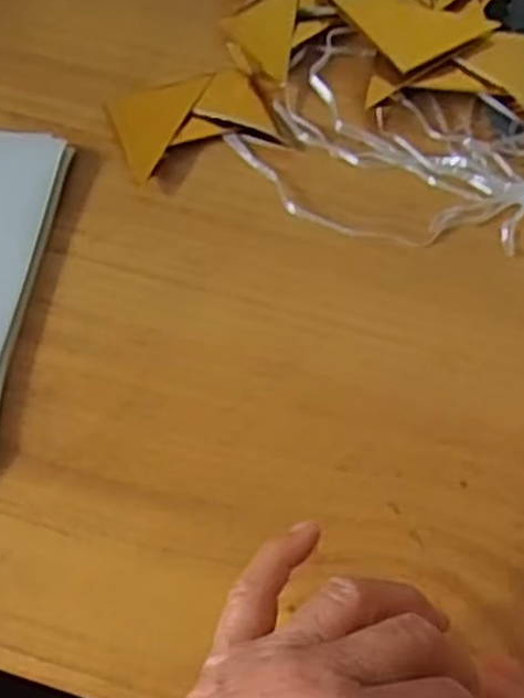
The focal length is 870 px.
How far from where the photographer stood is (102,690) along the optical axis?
0.375m

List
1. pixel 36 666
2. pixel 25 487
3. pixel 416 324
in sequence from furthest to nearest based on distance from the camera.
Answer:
pixel 416 324, pixel 25 487, pixel 36 666

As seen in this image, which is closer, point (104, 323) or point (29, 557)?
point (29, 557)

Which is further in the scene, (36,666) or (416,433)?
(416,433)

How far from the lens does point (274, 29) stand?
564 mm

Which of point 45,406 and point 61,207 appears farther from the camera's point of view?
point 61,207

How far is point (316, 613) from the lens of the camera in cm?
26.3

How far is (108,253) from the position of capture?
0.493m

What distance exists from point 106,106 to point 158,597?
305 mm

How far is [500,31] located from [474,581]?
356 mm

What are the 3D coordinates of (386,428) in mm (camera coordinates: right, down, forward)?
(63, 41, 440)

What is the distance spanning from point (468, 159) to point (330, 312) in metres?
0.132

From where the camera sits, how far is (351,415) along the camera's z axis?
44.3cm

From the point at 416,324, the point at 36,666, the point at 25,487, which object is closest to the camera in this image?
the point at 36,666

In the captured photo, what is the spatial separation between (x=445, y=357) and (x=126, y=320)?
17.1 centimetres

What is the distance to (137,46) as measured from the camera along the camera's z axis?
58.1cm

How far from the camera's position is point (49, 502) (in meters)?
0.418

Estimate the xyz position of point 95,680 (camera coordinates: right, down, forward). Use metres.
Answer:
(-0.073, 0.146, 0.377)

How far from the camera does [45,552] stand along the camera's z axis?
40.4 cm

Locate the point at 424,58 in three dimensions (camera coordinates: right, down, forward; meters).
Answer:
(0.098, -0.175, 0.533)

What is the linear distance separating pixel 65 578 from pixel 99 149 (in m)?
0.261

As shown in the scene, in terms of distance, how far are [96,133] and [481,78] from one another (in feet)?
0.778

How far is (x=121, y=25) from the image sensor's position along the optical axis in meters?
0.589
